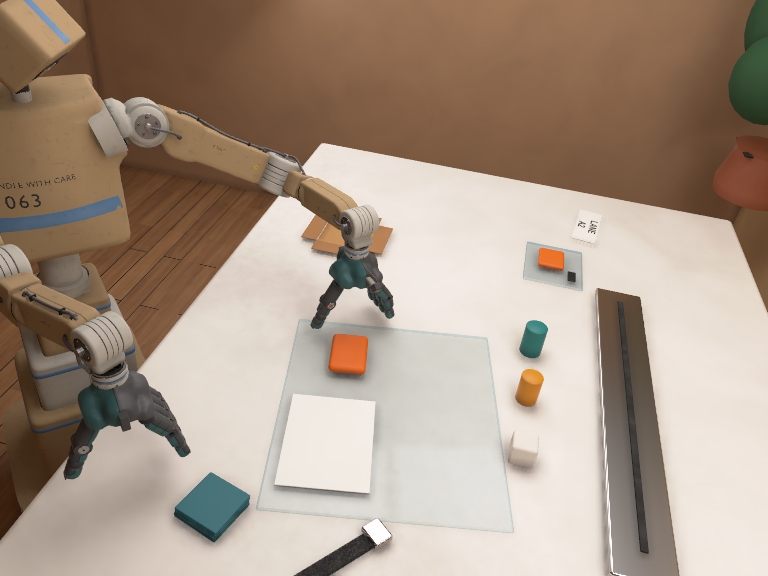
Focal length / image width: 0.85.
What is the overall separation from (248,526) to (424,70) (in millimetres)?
2494

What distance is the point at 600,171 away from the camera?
3243mm

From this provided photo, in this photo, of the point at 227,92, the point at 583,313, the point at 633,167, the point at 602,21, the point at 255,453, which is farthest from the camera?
the point at 227,92

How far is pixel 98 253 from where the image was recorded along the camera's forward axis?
3.151 m

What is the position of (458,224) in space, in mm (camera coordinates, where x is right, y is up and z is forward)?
(251, 214, 2205)

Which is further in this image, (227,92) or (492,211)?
(227,92)

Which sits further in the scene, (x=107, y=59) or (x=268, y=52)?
(x=107, y=59)

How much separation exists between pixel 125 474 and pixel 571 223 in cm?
164.3

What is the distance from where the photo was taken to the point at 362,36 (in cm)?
314.3

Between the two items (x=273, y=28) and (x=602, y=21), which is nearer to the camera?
(x=602, y=21)

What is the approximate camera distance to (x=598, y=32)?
2.892m

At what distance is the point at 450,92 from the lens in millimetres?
3196

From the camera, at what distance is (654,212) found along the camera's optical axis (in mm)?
2413

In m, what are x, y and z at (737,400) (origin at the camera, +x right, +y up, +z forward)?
(0.882, -0.281, 1.632)

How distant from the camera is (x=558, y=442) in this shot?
1.464 meters

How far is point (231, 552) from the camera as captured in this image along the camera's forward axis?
1.179 meters

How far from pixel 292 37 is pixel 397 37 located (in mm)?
531

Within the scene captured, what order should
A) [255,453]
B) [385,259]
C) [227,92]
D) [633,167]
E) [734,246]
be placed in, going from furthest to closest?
[227,92] > [633,167] > [734,246] > [385,259] > [255,453]

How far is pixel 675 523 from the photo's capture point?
1.320 meters

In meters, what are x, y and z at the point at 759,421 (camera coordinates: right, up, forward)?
(0.907, -0.322, 1.579)

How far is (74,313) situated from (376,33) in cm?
243.9

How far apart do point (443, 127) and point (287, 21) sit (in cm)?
92.0

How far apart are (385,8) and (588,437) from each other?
7.582ft
